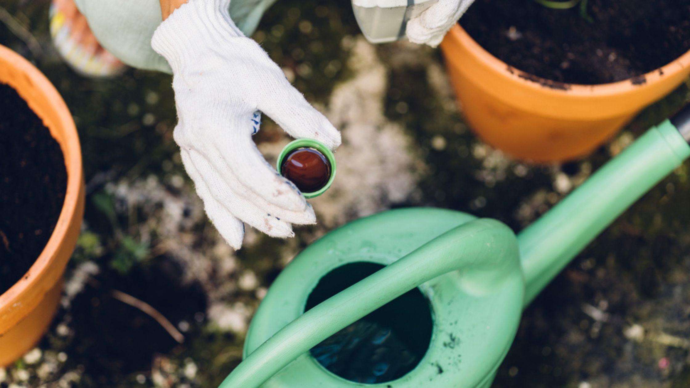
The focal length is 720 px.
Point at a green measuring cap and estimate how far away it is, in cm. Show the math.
Location: (319, 150)
Edge pixels: (289, 143), (332, 182)
Size in pixels = √((332 - 289)² + (182 - 143)²) = 58 px
Real size ≈ 3.6 cm
Distance from the camera = focal length × real size / size in pixels = 720 × 3.6 / 58 = 44.7 cm
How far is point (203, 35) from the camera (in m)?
0.46
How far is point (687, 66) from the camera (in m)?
0.54
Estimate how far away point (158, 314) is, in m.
0.63
